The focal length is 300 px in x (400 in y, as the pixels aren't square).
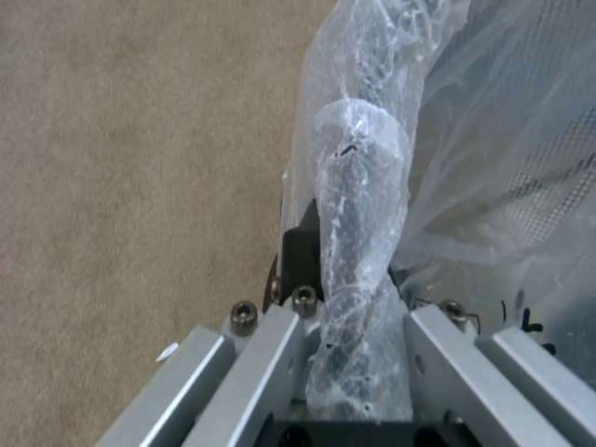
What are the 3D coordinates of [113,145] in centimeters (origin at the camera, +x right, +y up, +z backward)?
(-28.1, 8.9, -44.9)

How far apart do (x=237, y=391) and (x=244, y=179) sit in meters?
0.388

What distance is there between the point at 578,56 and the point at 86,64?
627mm

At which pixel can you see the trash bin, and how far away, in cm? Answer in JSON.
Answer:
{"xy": [497, 174], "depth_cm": 20.0}

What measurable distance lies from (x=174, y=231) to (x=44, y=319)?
0.572ft

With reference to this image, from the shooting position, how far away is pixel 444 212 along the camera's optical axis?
22.9 cm

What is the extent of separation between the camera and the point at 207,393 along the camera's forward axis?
7.5 centimetres

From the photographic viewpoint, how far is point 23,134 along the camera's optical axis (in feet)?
1.492

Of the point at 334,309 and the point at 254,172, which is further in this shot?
the point at 254,172

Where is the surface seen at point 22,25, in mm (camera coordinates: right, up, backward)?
(-491, 264, -524)

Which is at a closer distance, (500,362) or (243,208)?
(500,362)

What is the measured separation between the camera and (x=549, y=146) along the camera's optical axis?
177mm

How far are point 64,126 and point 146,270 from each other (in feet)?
0.784

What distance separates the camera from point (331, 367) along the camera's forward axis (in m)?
0.088

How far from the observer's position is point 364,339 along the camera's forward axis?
8.8 cm

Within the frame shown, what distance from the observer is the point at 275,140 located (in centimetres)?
46.6

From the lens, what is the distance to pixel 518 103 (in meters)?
0.175

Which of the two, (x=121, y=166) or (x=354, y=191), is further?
(x=121, y=166)
